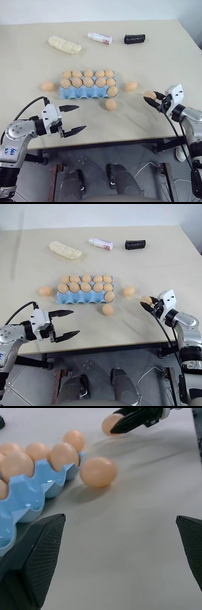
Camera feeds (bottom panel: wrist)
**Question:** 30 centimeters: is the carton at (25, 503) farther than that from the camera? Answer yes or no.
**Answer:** no

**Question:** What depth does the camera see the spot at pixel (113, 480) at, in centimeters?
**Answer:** 24.8

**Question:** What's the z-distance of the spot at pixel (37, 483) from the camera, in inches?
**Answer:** 8.8

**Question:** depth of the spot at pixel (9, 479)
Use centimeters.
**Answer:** 21.0

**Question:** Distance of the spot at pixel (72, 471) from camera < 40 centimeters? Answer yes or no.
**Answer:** yes

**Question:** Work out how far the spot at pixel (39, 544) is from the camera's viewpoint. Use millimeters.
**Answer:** 66

